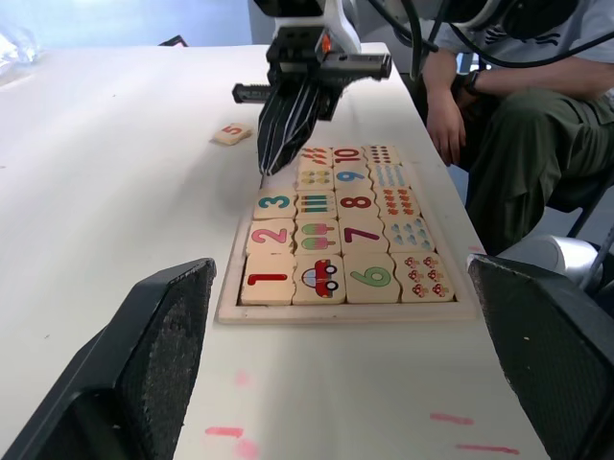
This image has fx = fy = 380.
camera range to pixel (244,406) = 6.3 inches
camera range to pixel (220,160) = 13.4 inches
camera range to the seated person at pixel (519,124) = 30.8 inches
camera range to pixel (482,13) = 12.2 inches
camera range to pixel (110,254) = 9.5 inches
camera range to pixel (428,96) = 35.8 inches
